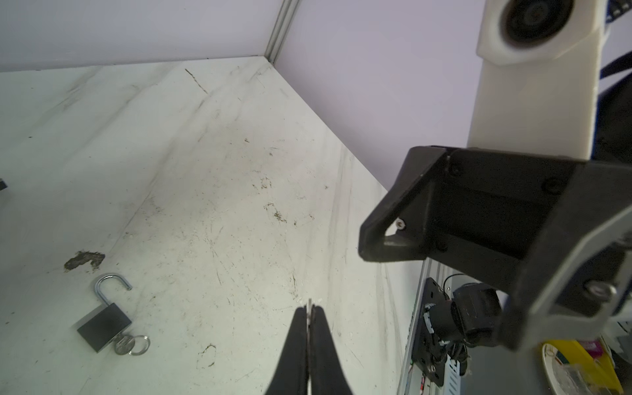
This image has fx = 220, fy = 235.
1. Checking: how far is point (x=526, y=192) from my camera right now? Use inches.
4.2 in.
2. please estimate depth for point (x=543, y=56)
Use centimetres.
9.2 cm.
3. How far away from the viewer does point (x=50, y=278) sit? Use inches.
8.9 in.
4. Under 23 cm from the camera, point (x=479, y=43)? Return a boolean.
True
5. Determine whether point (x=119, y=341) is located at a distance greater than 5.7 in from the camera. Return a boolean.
True
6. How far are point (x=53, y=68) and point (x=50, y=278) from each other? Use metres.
0.304 m.
